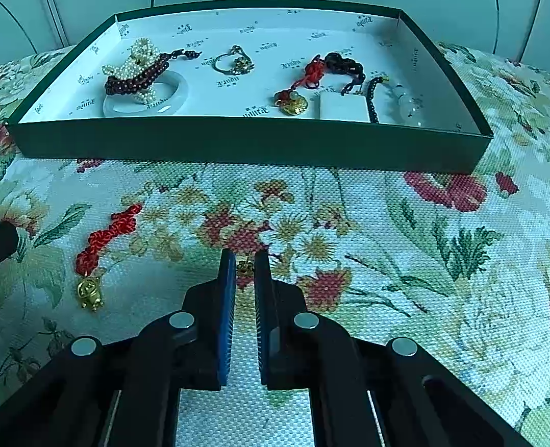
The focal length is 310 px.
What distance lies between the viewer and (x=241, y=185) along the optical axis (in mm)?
175

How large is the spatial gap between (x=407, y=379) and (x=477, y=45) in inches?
18.89

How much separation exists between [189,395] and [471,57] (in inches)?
16.40

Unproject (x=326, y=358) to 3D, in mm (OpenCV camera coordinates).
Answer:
(13, 33, 70)

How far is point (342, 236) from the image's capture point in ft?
0.521

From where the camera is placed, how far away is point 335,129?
156 millimetres

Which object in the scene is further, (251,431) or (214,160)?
(214,160)

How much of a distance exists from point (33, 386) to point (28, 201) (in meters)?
0.169

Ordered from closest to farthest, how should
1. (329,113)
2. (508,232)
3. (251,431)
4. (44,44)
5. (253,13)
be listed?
(251,431) < (508,232) < (329,113) < (253,13) < (44,44)

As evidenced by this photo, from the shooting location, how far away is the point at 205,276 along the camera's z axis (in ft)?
0.477

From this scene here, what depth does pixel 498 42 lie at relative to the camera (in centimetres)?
32.6

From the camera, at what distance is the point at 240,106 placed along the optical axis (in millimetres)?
214

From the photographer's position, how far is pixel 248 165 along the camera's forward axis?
0.605 ft

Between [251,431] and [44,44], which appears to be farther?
[44,44]

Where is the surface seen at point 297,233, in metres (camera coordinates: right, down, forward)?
(0.011, 0.005, 0.160)

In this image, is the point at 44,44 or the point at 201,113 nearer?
the point at 201,113

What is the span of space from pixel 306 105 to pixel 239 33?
0.150m

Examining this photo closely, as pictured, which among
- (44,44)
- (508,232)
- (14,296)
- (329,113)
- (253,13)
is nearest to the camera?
(14,296)

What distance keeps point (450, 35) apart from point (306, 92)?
292mm

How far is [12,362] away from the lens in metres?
0.110

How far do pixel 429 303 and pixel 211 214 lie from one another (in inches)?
4.76

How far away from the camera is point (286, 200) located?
0.171 m

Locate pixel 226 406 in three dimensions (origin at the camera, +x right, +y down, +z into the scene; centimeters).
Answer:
(-1.8, 7.6, 11.3)
